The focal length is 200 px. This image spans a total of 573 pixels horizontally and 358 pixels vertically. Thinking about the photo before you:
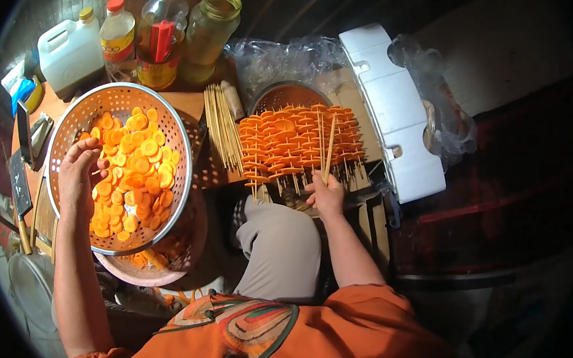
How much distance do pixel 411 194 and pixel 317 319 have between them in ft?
1.477

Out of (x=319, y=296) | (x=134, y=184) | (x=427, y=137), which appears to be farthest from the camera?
(x=427, y=137)

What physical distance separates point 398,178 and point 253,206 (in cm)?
42.2

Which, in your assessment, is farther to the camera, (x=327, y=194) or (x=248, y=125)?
(x=248, y=125)

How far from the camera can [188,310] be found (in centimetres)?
25.3

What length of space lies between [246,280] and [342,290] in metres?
0.200

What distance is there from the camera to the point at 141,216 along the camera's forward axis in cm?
35.2

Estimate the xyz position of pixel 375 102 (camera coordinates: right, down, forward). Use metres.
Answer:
(0.259, -0.219, 0.519)

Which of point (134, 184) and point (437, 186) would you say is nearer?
point (134, 184)

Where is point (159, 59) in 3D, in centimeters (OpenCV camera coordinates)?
(-26.5, -24.1, 30.2)

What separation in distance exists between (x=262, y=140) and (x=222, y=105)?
150 mm

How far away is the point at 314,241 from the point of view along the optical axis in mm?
366

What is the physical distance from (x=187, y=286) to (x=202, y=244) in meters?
0.254

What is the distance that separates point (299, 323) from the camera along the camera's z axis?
7.86 inches

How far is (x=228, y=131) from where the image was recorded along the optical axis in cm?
50.3

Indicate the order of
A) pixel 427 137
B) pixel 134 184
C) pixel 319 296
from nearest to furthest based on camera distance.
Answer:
pixel 134 184 → pixel 319 296 → pixel 427 137

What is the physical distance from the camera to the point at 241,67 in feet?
1.886

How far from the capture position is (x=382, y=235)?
808 mm

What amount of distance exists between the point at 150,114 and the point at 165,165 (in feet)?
0.404

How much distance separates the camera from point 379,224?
2.664 ft

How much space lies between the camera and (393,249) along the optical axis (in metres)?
1.249

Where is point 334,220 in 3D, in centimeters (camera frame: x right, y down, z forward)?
(10.1, 8.8, 41.7)
